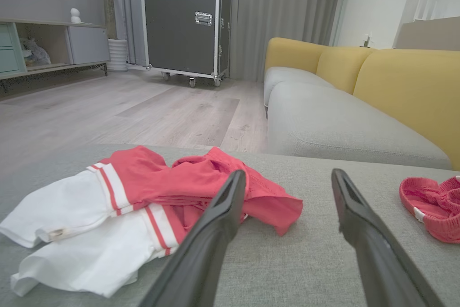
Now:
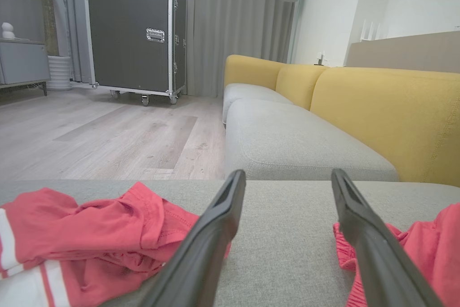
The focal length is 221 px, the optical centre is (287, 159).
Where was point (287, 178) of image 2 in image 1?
[334, 159]
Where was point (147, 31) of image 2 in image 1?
[196, 14]
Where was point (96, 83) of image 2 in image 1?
[150, 65]
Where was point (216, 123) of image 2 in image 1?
[256, 106]
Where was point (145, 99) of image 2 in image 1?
[193, 81]
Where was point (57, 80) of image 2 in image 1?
[116, 62]
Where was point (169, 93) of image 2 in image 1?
[214, 76]
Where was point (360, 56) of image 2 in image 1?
[412, 37]
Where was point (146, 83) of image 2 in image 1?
[194, 65]
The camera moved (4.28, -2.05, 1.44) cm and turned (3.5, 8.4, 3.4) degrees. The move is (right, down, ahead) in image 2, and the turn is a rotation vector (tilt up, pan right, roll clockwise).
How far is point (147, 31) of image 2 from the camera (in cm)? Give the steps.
In image 1: (196, 14)
Lens distortion: small
With the camera's turn undone = (196, 14) rotated by (-3.5, -8.4, -3.4) degrees = (151, 29)
Disparity in x = 151 − 147 = 4 px, too small to triangulate
Depth ≈ 198.9 cm
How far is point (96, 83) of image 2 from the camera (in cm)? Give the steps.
In image 1: (150, 65)
Lens distortion: too large to triangulate
Depth ≈ 202.6 cm
